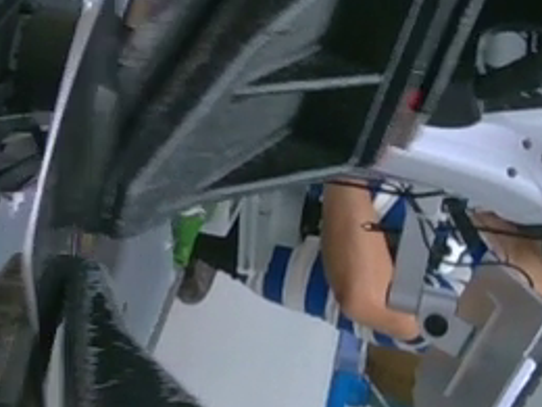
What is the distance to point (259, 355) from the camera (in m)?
2.95

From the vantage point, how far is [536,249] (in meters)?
0.55

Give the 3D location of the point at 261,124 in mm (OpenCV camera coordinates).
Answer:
(-3, -17, 187)

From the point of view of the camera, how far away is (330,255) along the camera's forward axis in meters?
1.46

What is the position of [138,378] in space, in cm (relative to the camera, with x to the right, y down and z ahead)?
(-1.4, 1.8, 9.2)

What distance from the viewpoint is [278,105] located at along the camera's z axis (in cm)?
19.1

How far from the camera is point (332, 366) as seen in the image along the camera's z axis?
3020 mm

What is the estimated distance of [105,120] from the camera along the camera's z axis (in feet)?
0.51

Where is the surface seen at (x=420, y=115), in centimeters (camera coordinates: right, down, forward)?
(3.4, -2.1, 22.2)

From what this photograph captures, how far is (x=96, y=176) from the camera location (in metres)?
0.15

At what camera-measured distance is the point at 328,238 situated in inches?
57.83

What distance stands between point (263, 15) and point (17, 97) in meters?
0.37

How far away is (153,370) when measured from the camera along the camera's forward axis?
0.10 metres
